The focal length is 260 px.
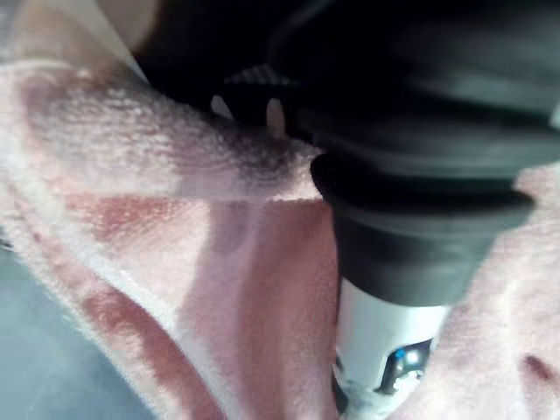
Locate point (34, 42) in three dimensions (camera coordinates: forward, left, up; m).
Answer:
(0.066, 0.065, 0.045)

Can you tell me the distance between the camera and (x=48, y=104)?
6.9 centimetres

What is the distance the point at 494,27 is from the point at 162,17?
73mm

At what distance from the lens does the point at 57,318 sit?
97 mm

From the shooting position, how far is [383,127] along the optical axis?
0.04 meters

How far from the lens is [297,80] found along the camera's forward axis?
0.208 feet

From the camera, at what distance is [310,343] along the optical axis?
0.274 ft

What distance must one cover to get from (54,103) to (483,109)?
101 mm

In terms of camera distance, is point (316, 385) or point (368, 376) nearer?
point (368, 376)

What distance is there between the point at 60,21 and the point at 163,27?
0.03 meters

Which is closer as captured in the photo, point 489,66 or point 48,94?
point 489,66

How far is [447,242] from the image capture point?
5.3 centimetres

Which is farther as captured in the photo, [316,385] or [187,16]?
[316,385]

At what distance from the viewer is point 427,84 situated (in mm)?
40

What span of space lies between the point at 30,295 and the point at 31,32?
0.274 feet

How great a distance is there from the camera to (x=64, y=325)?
0.321 ft

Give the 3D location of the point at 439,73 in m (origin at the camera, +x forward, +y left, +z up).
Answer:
(0.041, -0.024, 0.023)

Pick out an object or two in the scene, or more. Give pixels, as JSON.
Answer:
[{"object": "pink towel", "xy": [175, 263]}]
